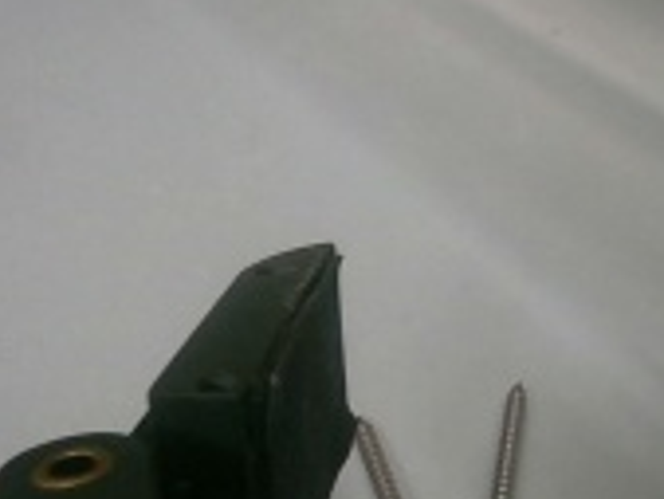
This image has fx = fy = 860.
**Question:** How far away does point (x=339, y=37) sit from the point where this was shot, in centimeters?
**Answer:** 19.1cm.

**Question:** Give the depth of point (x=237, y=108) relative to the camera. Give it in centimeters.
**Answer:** 18.7cm.

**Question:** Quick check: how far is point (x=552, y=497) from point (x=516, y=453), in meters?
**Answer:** 0.009m.

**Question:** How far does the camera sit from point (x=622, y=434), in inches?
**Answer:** 4.6in.

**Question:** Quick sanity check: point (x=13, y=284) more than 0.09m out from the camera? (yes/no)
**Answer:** Yes.

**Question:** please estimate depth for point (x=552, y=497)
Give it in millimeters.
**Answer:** 114mm.

